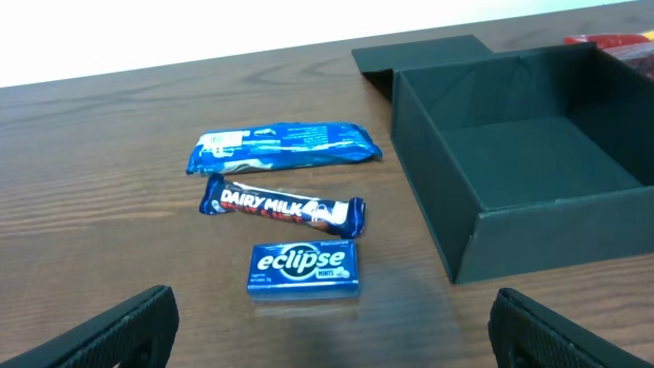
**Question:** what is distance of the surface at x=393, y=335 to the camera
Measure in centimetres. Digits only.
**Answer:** 22.4

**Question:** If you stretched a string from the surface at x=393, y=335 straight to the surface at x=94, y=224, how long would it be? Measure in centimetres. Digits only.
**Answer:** 28.5

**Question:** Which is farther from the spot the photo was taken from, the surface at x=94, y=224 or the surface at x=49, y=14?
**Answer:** surface at x=49, y=14

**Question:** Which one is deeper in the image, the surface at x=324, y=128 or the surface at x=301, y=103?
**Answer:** surface at x=301, y=103

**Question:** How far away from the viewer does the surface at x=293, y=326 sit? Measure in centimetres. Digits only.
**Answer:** 23.4

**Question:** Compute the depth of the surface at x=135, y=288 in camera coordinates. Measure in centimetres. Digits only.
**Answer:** 26.6

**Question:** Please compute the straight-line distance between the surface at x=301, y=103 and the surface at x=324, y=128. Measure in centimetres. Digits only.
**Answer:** 12.6

